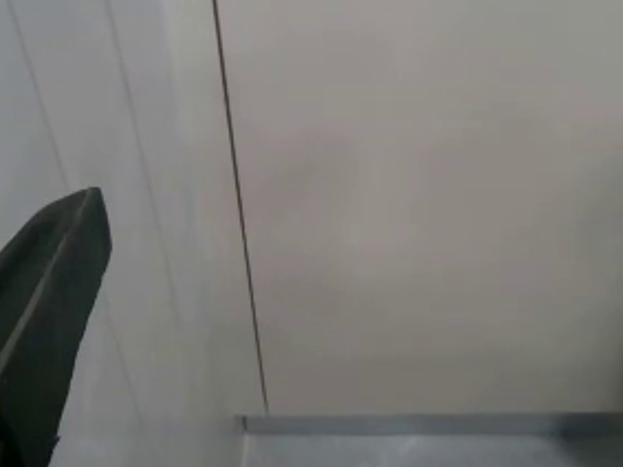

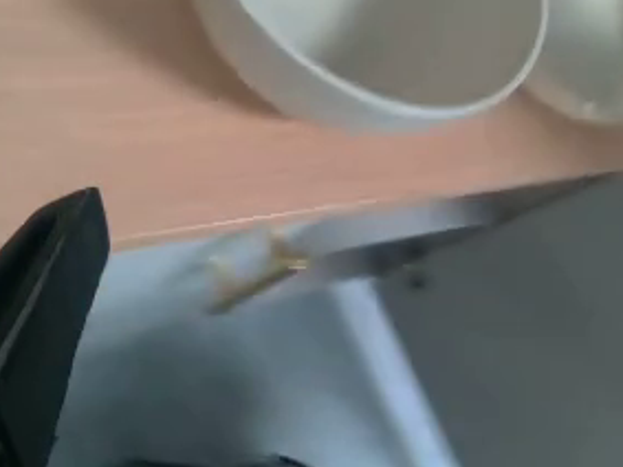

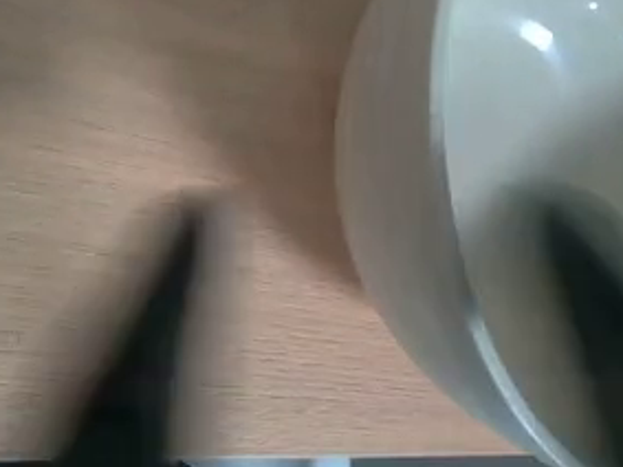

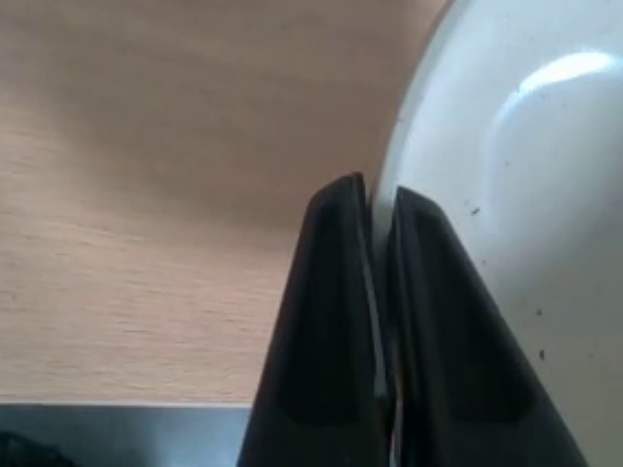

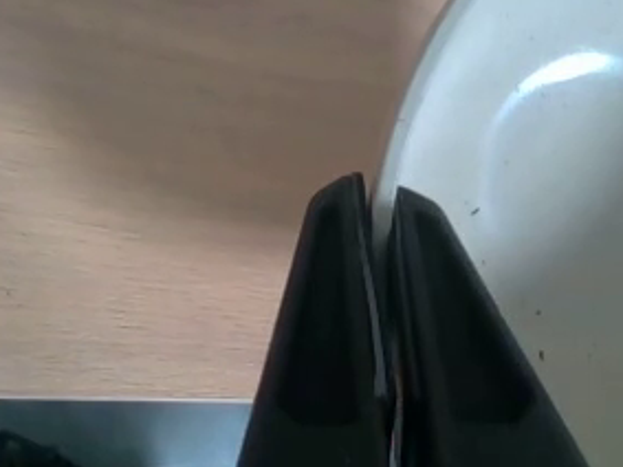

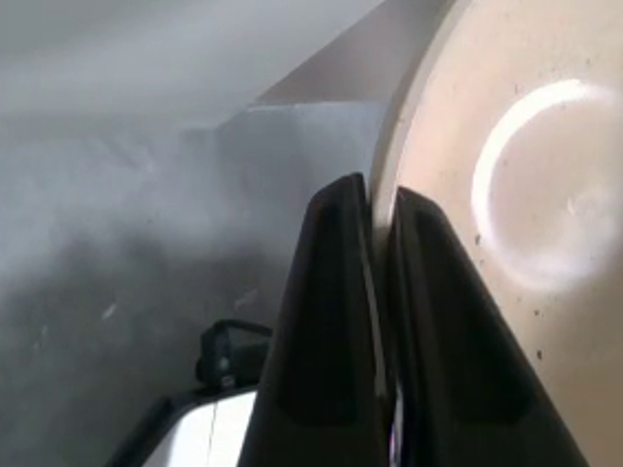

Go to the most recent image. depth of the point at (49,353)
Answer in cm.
That's 70.2 cm.
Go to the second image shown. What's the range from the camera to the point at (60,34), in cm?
24.2 cm.
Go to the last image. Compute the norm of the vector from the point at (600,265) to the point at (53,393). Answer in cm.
That's roughly 62.6 cm.
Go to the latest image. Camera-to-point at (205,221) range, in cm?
76.9 cm, roughly.
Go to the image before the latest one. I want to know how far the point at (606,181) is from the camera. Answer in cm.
18.6 cm from the camera.
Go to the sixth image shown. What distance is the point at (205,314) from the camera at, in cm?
Somewhere near 76.9 cm.
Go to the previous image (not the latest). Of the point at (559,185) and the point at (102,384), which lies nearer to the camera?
It looks like the point at (102,384) is nearer.
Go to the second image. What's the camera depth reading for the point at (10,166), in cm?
The point at (10,166) sits about 21.9 cm away.
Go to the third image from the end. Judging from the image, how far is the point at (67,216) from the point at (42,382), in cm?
Around 3.4 cm.
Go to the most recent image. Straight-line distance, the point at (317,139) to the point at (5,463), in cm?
roughly 46.8 cm
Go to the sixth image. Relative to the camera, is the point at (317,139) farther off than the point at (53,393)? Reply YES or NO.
YES
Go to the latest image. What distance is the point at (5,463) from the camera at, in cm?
Close to 68.7 cm.
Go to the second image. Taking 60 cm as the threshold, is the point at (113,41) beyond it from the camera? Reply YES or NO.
NO
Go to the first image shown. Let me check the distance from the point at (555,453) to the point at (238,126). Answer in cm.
Somewhere around 52.6 cm.
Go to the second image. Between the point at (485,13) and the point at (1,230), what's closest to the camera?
The point at (1,230) sits closer.
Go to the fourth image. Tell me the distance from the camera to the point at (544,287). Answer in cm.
Around 17.8 cm.
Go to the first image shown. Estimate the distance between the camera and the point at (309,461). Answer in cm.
Around 78.2 cm.
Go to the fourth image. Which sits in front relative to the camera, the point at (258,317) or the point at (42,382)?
That would be the point at (42,382).
